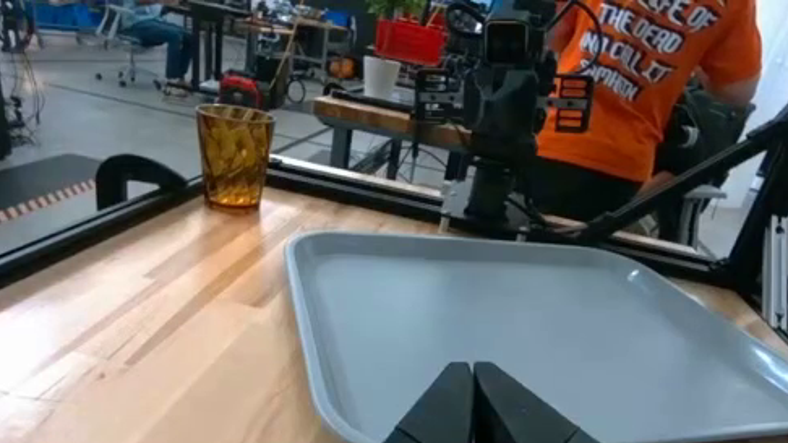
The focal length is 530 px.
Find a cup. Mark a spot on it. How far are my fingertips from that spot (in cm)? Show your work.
Where the fingertips would meet: pixel (477, 387), depth: about 11.0 cm
Cup: pixel (235, 129), depth: about 61.6 cm
Forward = object depth - fingertip depth = 61.6 - 11.0 = 50.6 cm
Right of the fingertips: about -23.7 cm
Down from the fingertips: about -21.6 cm
Distance = sqrt(forward^2 + right^2 + down^2) = sqrt(50.6^2 + (-23.7)^2 + (-21.6)^2) = 59.9 cm
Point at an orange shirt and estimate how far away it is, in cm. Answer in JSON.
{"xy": [672, 38], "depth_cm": 118.3}
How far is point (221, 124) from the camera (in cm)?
61.1
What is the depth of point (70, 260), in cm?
47.5
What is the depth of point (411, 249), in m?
0.62
